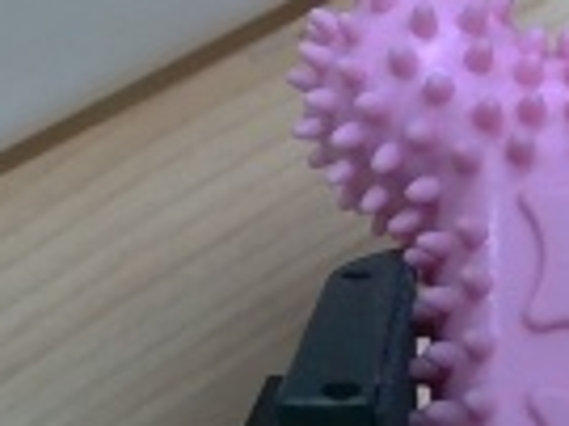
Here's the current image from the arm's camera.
What is the distance between the camera and the spot at (314, 411)? Tell me briefly. Answer: I'd say 7.4 cm.
What's the depth to the spot at (52, 31)? Tell me briefly. Answer: That's 17.7 cm.
distance from camera to the spot at (432, 360)? Tell me briefly. Answer: 8.8 cm from the camera.
Which lies at the greater depth: the spot at (402, 23) or the spot at (73, 217)? Tell me briefly. Answer: Farther: the spot at (73, 217)
I'm wondering how far the spot at (432, 360) is from the spot at (402, 23). Tell me briefly. Answer: About 3.6 cm, straight-line.
Which one's further back, the spot at (18, 69) or the spot at (280, 44)? Tell me briefly. Answer: It would be the spot at (280, 44).
